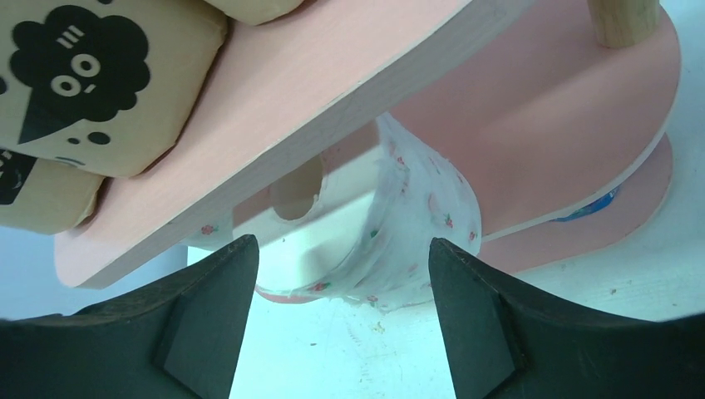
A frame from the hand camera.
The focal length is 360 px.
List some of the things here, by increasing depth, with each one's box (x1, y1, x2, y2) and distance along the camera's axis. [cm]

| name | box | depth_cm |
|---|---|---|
| toilet paper roll | [0, 0, 227, 177] | 13.6 |
| toilet paper roll | [258, 113, 481, 312] | 15.7 |
| toilet paper roll | [0, 150, 103, 234] | 19.7 |

